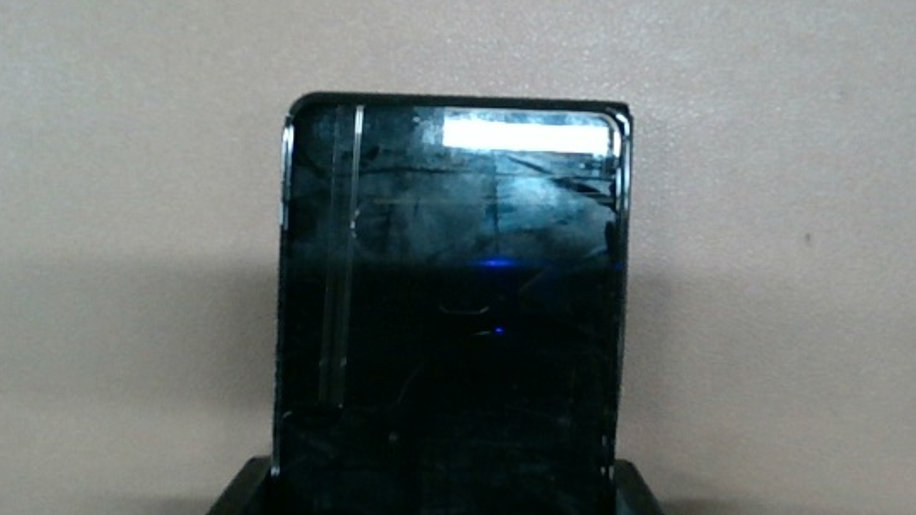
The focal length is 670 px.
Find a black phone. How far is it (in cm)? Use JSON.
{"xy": [453, 229], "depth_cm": 12.8}
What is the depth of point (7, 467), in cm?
14.9
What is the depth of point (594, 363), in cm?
13.0
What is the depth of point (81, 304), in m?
0.147
